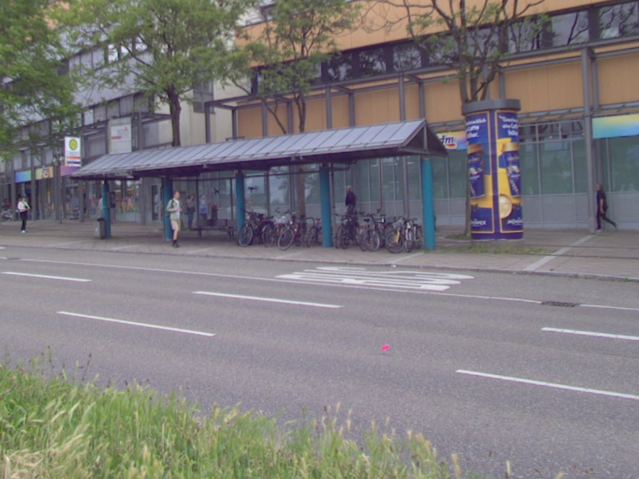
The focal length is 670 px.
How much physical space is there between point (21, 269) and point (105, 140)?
1967 centimetres

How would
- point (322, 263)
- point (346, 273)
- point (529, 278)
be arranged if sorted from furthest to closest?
point (322, 263)
point (346, 273)
point (529, 278)

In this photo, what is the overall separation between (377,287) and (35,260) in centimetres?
1252

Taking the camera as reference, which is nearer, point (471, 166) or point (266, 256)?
point (266, 256)

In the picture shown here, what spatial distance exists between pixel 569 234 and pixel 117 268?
16246mm

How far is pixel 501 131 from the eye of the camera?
19391 millimetres

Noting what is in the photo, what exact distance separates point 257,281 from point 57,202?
29.9m

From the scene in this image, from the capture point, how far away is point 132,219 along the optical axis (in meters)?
39.6

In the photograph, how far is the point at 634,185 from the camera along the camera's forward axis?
26181 millimetres

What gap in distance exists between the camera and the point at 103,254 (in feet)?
73.5

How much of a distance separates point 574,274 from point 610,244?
7365 millimetres

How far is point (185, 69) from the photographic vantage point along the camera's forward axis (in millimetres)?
23571

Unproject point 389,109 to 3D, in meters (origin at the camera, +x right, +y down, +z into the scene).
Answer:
(3.08, -5.67, 30.38)

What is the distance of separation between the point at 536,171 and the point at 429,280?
14.2 metres

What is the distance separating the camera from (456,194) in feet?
96.1

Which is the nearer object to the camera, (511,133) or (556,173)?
(511,133)

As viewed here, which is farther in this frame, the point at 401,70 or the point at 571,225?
the point at 401,70

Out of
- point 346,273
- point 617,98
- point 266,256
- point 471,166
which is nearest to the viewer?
point 346,273

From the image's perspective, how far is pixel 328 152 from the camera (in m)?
19.5

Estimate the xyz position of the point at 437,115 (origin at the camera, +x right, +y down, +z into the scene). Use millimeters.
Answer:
(4968, -5154, 29356)

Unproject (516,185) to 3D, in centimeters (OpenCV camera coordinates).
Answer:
(544, -151, 1963)

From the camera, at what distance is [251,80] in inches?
884

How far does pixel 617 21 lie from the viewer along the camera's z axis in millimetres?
31009
